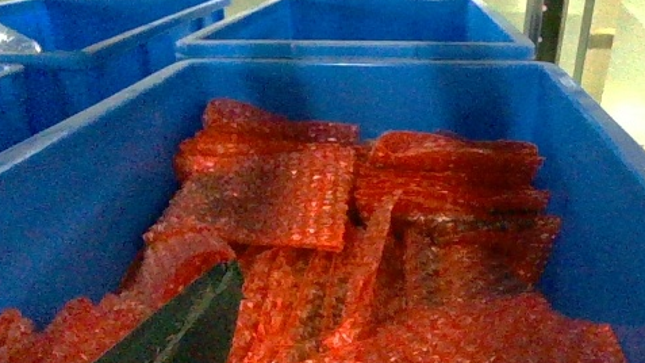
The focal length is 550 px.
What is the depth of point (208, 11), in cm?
85.4
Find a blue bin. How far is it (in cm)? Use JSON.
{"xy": [304, 26], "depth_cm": 95.6}
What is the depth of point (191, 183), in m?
0.424
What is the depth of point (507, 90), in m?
0.506
